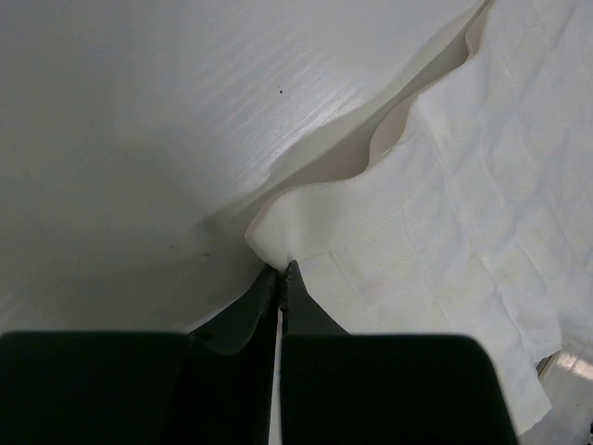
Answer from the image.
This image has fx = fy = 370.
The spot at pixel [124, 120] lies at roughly 0.103 meters from the camera.
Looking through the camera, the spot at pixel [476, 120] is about 0.181 meters away.
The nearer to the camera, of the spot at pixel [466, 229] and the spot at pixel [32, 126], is the spot at pixel [32, 126].
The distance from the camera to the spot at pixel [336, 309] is 0.172 meters.
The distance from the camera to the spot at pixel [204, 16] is 0.106 meters.
